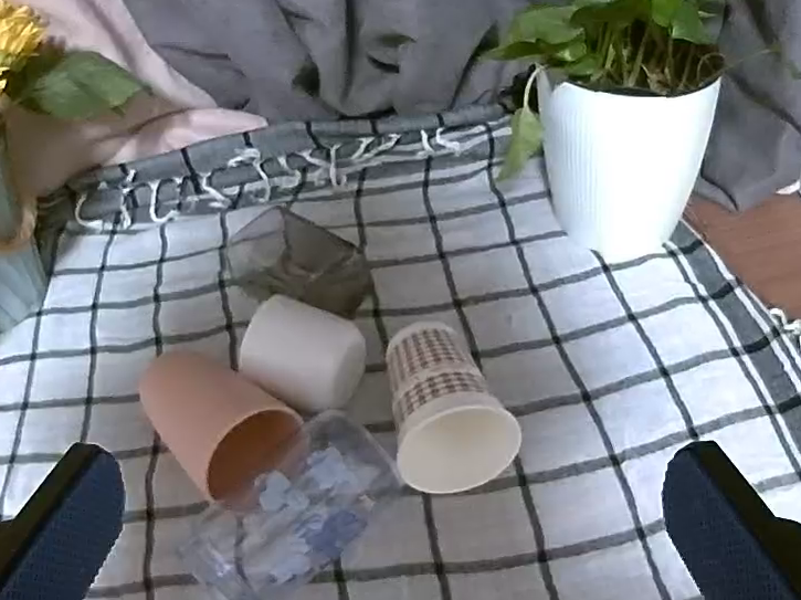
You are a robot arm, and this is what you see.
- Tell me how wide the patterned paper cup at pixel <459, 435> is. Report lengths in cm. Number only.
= 6.0
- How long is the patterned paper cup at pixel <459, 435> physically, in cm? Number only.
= 10.3
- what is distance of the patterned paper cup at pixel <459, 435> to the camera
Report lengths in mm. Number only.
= 371
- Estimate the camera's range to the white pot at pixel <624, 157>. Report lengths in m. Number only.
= 0.455
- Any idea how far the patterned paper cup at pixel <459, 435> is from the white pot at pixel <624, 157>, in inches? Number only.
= 8.9
